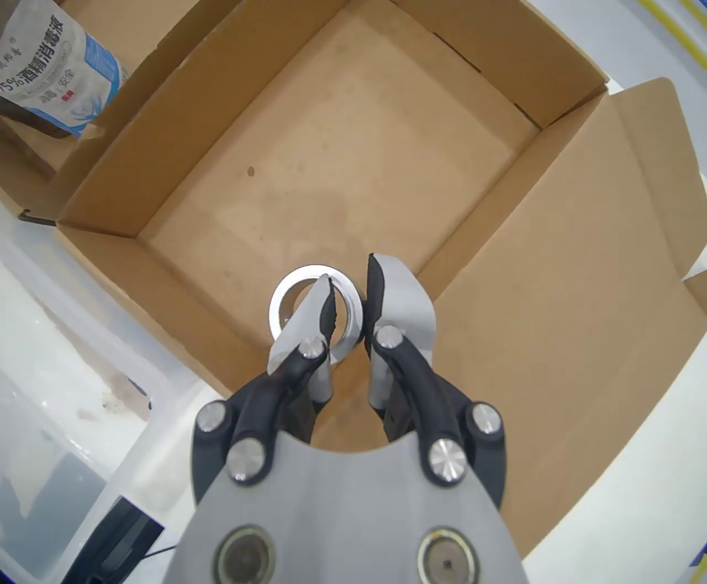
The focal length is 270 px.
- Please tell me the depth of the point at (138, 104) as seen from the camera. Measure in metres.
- 0.164 metres
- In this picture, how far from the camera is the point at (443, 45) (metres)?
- 0.217 metres
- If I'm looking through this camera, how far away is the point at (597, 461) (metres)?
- 0.228 metres
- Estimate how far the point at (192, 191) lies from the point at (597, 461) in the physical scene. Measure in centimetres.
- 44.0 centimetres
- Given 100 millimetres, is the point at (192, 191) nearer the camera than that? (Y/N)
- N
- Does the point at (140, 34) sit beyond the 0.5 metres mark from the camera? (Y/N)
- N
